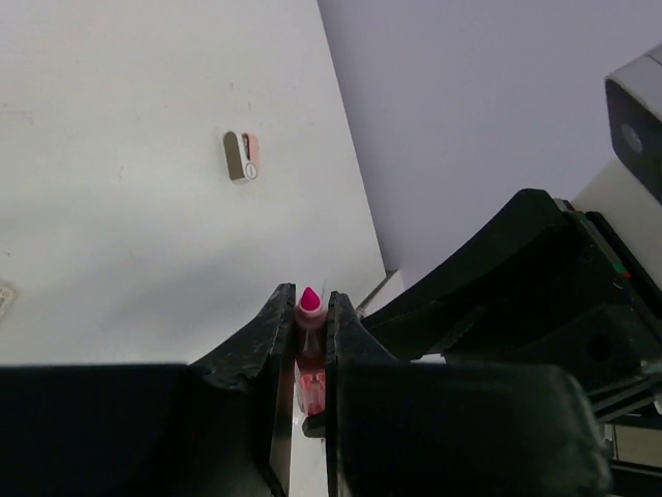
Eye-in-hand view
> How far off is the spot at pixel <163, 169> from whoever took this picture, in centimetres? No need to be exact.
about 43 centimetres
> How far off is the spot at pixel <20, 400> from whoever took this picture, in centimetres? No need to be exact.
about 3 centimetres
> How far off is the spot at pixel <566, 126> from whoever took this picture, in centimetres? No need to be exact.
about 65 centimetres
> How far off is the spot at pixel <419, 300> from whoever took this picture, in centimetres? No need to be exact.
about 16 centimetres
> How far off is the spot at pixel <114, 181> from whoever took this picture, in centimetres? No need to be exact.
about 39 centimetres
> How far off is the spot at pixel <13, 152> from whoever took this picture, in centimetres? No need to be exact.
about 32 centimetres
